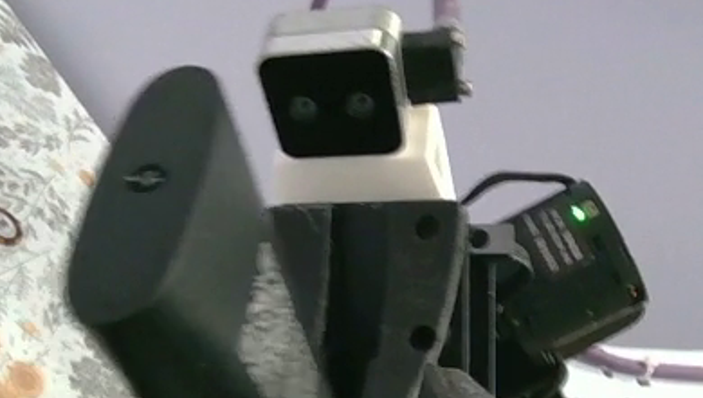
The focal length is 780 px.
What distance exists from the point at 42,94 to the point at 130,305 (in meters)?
0.822

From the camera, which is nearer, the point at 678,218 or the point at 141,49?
the point at 678,218

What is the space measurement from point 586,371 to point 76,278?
35.8cm

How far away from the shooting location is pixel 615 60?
76.4cm

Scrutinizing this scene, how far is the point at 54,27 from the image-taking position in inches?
35.53

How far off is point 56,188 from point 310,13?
1.856 feet

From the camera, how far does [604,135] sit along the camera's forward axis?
776mm

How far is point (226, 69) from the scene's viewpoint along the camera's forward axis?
2.834 ft

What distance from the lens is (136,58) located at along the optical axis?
0.888 m

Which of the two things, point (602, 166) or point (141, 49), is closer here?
point (602, 166)

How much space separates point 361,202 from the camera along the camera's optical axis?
0.774 feet

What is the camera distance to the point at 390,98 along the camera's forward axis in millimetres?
237

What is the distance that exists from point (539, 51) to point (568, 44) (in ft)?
0.090

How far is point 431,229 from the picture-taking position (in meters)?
0.223

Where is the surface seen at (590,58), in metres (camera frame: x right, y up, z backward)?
(0.229, 0.133, -0.769)

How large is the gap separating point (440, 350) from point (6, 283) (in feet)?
1.641

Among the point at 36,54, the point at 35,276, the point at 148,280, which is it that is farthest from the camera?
the point at 36,54

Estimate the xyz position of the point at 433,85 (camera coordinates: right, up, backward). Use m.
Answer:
(0.024, 0.033, -0.239)

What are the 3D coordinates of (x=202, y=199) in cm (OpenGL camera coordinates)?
(-1.5, 0.0, -8.1)

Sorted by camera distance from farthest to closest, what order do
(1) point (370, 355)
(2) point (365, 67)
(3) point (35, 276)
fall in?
(3) point (35, 276), (2) point (365, 67), (1) point (370, 355)

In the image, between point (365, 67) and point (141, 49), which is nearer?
point (365, 67)

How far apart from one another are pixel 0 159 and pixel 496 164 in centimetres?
47.7

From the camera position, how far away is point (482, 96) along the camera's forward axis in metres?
0.799
